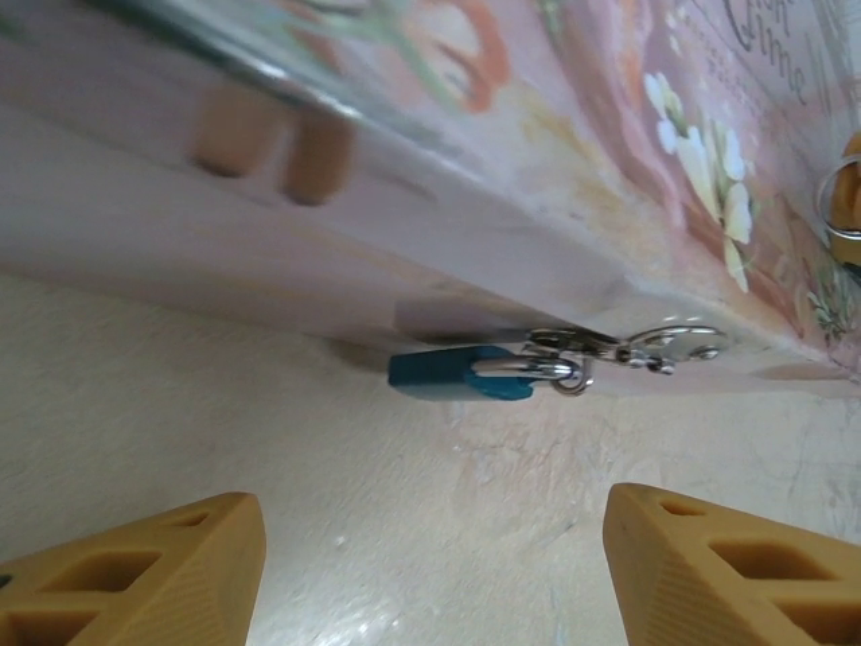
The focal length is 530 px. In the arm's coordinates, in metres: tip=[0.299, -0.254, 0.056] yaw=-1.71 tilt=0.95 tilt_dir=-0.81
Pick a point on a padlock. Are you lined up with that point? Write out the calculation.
Padlock: pixel (451, 373)
Spot straight below the gripper: (317, 494)
Gap right in the image ~ 0.011 m
Gap up in the image ~ 0.026 m
Image right, in the arm's axes = (cos(yaw), sin(yaw)) = (cos(-1.71), sin(-1.71)) = (-0.139, -0.990)
Image up, in the arm's axes = (-sin(yaw), cos(yaw)) = (0.990, -0.139)
Move = gap right * image right + gap up * image up = 0.011 * (-0.139, -0.990) + 0.026 * (0.990, -0.139) = (0.024, -0.015) m
Goal = tip + move = (0.299, -0.254) + (0.024, -0.015) = (0.323, -0.269) m
Distance to move = sqrt(0.024**2 + (-0.015)**2) = 0.028 m
Lined up (within 0.02 m)? 0.028 >= 0.02, so no
